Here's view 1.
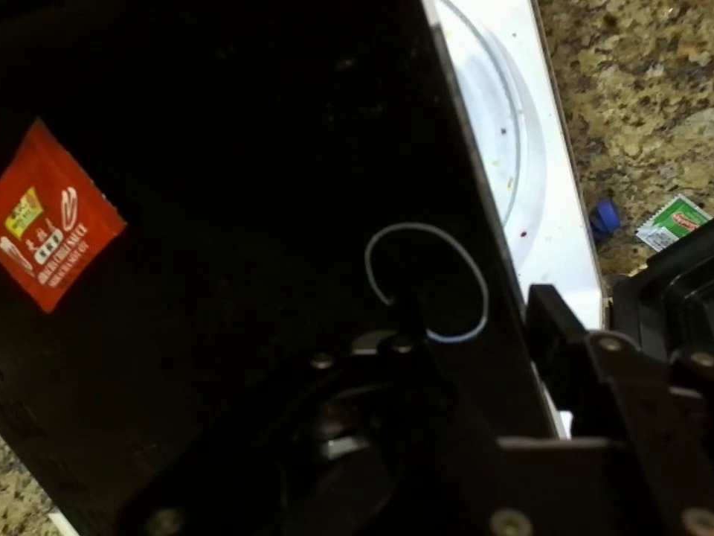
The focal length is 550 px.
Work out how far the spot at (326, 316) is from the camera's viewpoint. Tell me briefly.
The depth is 0.185 meters.
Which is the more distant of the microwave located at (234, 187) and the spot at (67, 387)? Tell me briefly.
The more distant is the spot at (67, 387).
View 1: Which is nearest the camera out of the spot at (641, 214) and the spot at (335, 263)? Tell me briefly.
It looks like the spot at (335, 263) is nearer.
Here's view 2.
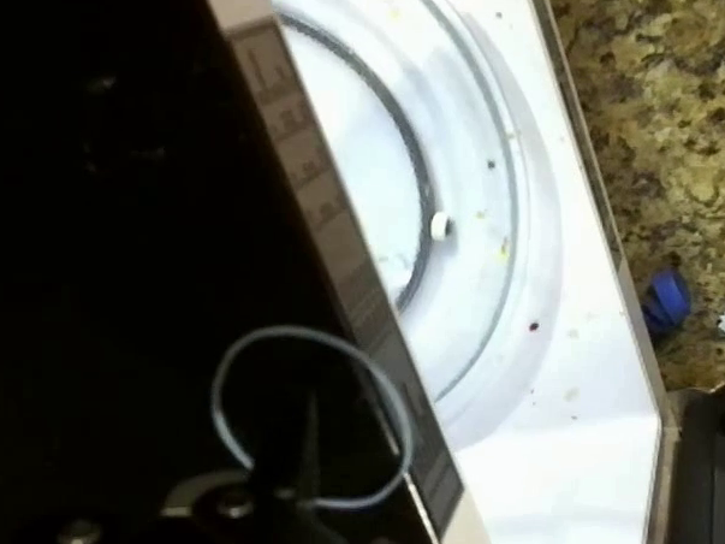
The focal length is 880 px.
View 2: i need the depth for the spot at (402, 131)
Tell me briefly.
I'd estimate 0.382 meters.
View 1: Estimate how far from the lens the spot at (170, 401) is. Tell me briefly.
Depth: 0.243 meters.
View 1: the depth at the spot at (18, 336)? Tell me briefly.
Roughly 0.264 meters from the viewpoint.
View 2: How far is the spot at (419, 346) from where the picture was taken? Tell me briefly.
0.409 meters or so.
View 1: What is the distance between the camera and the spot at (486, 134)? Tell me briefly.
Around 0.362 meters.
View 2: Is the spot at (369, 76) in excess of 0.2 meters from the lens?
Yes
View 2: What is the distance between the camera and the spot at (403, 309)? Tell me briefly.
Somewhere near 0.409 meters.
